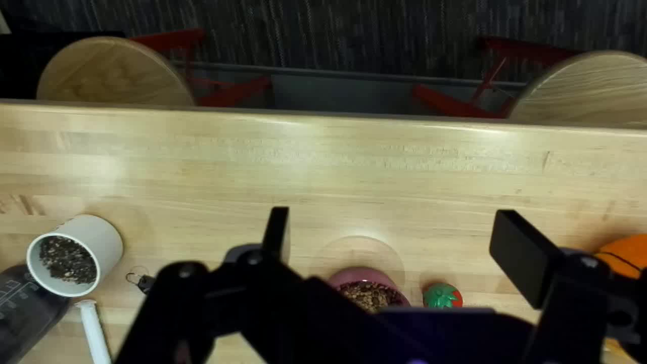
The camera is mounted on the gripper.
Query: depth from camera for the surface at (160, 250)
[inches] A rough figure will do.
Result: It's 18 in away.
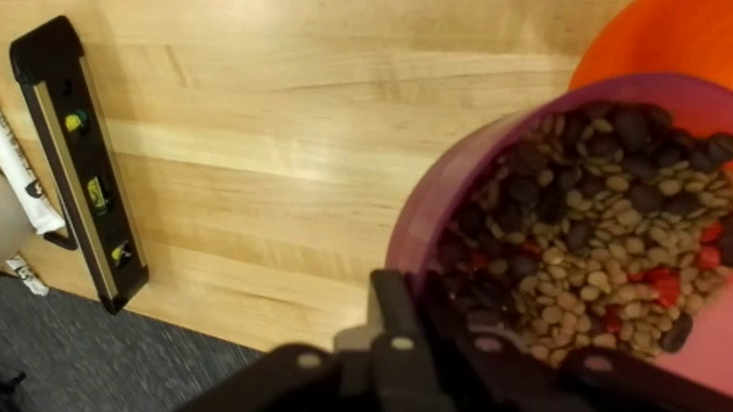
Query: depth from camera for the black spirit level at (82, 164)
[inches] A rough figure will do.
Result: It's 16 in away.
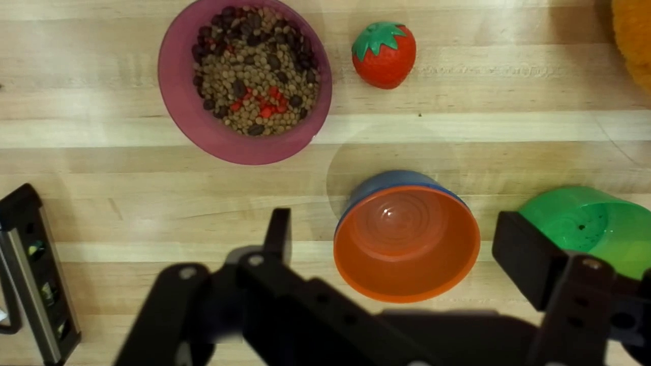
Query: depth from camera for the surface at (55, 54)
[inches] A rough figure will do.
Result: It's 12 in away.
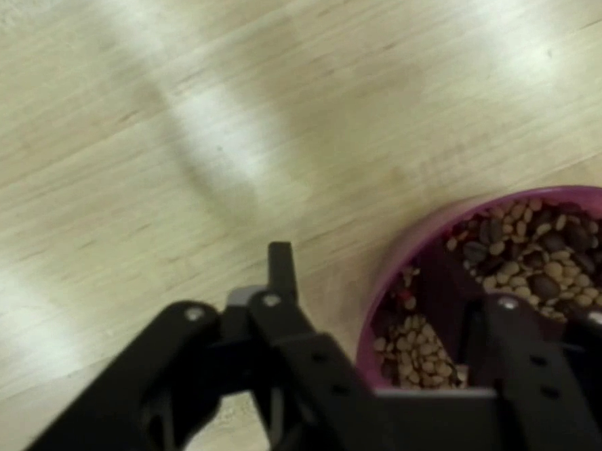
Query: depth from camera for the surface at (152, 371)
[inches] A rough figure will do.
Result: It's 4 in away.
